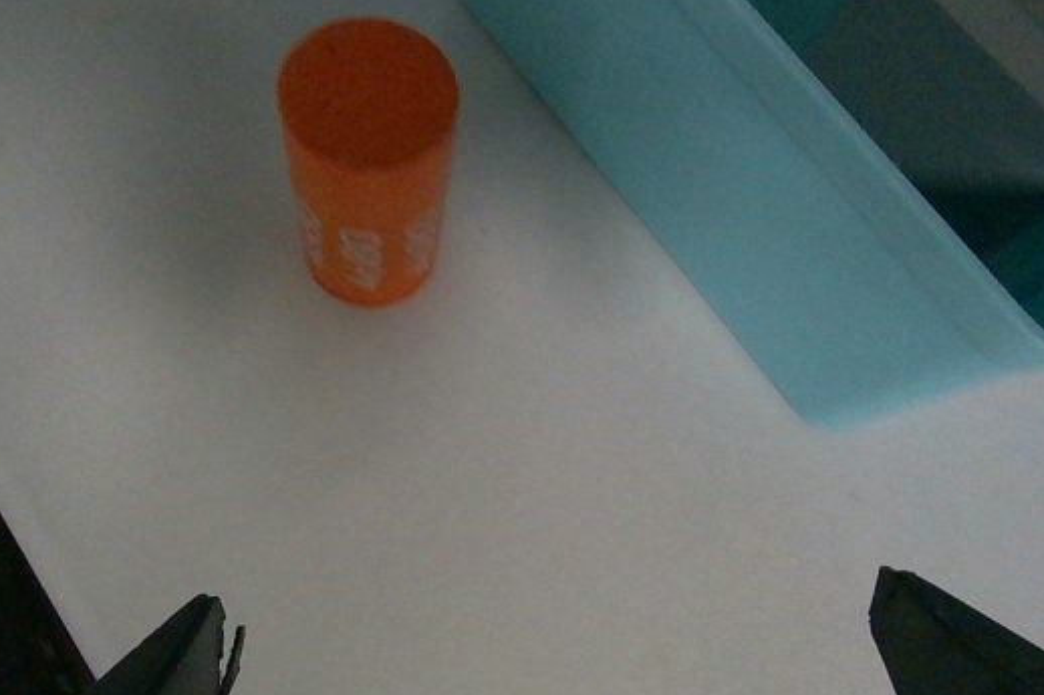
Operator: Jaw opening for the small orange cylinder at (x=367, y=91)?
Robot: 4.2 centimeters
Operator: Next: overall length of the small orange cylinder at (x=367, y=91).
Robot: 8.9 centimeters
Operator: What's the distance to the small orange cylinder at (x=367, y=91) from the camera position?
Robot: 20.5 centimeters
